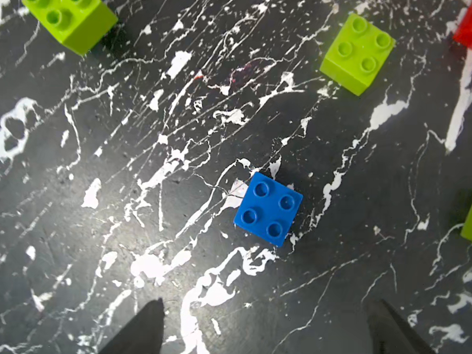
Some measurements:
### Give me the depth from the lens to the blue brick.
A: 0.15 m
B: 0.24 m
A

